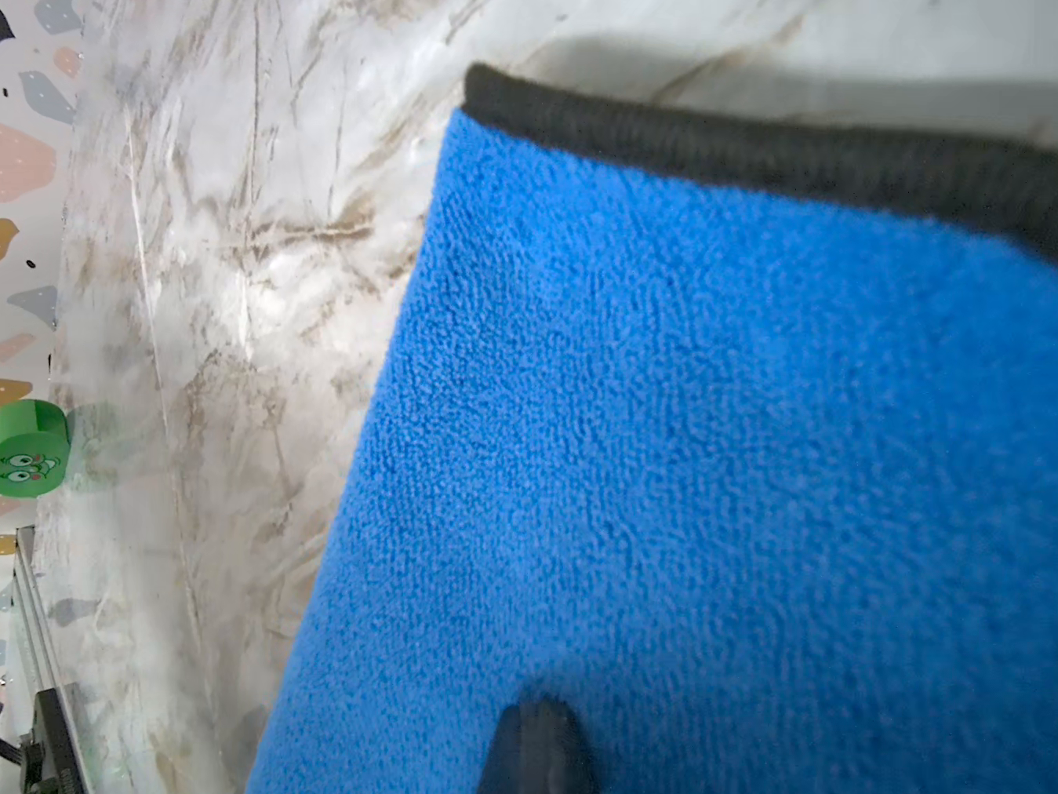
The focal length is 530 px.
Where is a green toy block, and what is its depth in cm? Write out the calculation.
Location: (25, 459)
Edges: (25, 399), (25, 497)
Apparent size = 497 − 399 = 98 px
Actual size ≈ 6.7 cm
Depth = focal length × actual size / apparent size = 530 × 6.7 / 98 = 36.2 cm
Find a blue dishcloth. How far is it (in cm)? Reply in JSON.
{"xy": [783, 485], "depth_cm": 7.3}
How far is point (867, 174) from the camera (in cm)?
6.8
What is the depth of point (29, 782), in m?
0.338
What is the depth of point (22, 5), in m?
0.412
